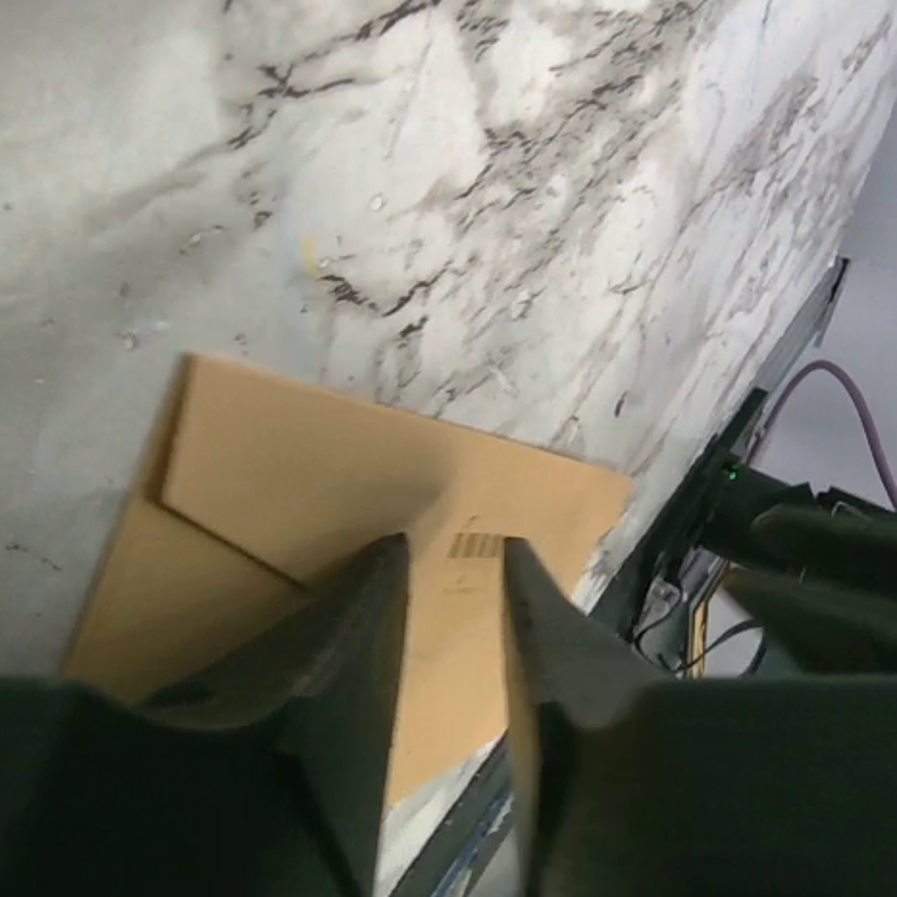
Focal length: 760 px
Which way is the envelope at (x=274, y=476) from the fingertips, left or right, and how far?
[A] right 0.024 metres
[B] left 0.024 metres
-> B
